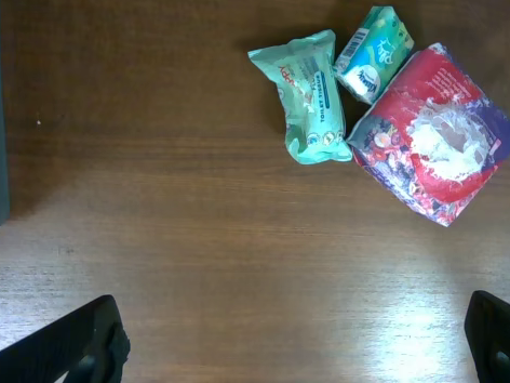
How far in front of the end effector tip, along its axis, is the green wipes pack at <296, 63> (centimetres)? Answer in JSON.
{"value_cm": 26}
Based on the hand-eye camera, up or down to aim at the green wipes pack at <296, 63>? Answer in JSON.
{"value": "up"}
